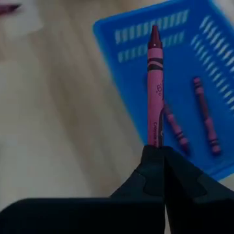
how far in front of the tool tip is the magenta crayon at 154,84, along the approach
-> 0.5 inches
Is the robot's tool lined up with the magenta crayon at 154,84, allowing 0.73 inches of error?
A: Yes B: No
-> B
